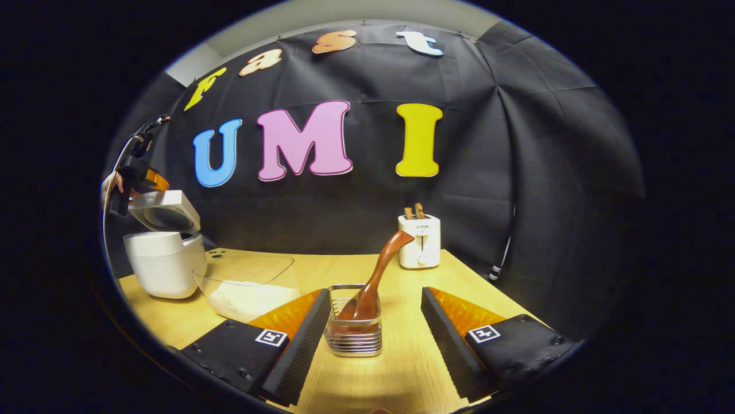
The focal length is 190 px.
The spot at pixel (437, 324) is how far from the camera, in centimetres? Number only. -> 9.3
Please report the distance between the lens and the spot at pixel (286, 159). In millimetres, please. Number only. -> 594
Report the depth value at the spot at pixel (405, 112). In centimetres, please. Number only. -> 55.2
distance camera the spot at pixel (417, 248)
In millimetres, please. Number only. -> 523
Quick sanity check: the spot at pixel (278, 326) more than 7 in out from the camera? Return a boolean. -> False
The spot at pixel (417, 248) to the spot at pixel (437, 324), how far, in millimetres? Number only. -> 442
